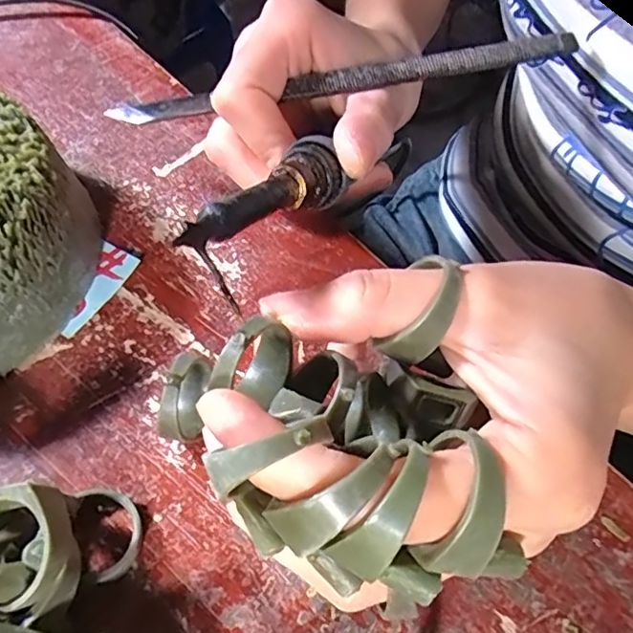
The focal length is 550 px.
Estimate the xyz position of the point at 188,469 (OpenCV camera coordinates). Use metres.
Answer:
(-0.039, 0.047, 0.169)

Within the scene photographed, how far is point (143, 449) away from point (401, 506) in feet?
0.33

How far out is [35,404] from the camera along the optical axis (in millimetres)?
177

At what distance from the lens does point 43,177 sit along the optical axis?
6.80 inches

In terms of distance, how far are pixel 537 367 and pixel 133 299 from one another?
138 millimetres

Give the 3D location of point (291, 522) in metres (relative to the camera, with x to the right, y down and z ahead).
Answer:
(-0.005, 0.039, 0.105)

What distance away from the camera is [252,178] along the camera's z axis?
205 mm

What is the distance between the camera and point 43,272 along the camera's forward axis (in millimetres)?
174

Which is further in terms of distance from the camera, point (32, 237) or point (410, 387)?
point (32, 237)

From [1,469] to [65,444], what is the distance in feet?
0.06

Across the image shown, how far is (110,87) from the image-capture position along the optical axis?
0.832 feet

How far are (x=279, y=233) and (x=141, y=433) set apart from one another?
0.09 m

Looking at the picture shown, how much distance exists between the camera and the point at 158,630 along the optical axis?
0.15 metres

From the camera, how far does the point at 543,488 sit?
110mm

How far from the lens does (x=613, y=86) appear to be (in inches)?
7.80

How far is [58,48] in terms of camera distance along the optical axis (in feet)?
0.87

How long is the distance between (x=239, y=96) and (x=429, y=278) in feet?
0.31

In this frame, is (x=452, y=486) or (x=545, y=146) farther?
(x=545, y=146)

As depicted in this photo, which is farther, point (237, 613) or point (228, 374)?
point (237, 613)

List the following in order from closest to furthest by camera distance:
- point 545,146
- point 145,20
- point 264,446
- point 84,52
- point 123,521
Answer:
point 264,446 → point 123,521 → point 84,52 → point 545,146 → point 145,20

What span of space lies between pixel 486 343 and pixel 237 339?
0.190ft

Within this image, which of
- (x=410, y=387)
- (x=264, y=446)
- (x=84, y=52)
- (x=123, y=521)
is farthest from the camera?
(x=84, y=52)

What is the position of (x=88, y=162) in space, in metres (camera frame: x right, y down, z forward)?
(-0.095, -0.064, 0.230)
